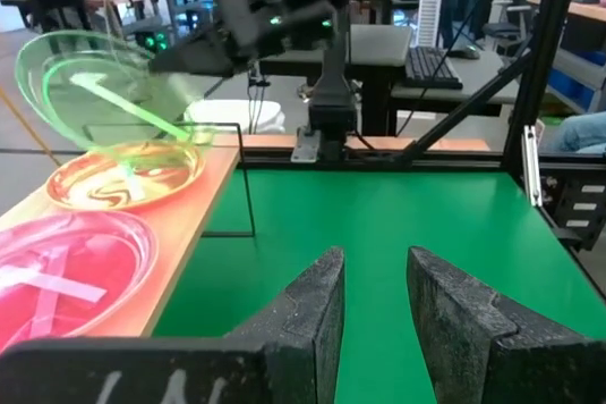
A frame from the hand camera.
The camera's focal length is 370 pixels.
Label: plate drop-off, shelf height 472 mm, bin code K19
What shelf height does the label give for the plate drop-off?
472 mm
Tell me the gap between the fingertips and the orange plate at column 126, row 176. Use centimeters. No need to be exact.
~38 cm
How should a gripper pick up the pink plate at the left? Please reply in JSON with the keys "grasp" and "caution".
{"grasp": "Pinch the rim from the side and lift slowly", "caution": "Use light force so the plate does not crack or slip"}
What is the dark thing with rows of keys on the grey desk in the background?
A computer keyboard
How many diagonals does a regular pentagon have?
A regular pentagon has five diagonals.
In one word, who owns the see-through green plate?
Unknown
